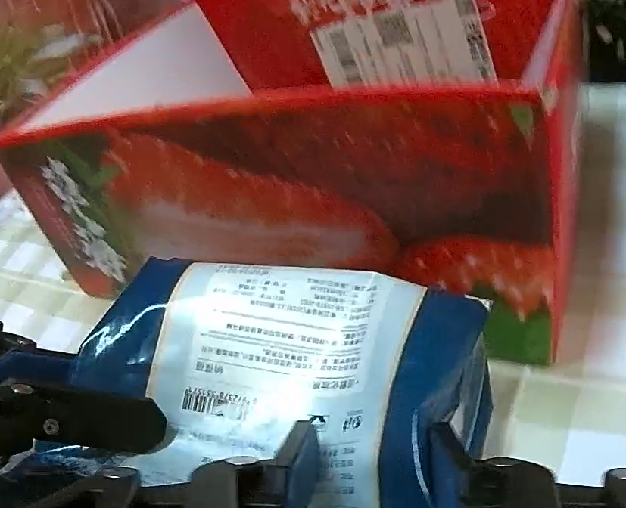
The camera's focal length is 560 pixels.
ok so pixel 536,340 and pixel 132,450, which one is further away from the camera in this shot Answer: pixel 536,340
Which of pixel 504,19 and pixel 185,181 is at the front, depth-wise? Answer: pixel 185,181
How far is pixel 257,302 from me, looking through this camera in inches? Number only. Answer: 7.0
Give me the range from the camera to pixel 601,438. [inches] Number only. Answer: 7.5
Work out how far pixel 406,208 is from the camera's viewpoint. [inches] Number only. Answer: 7.7
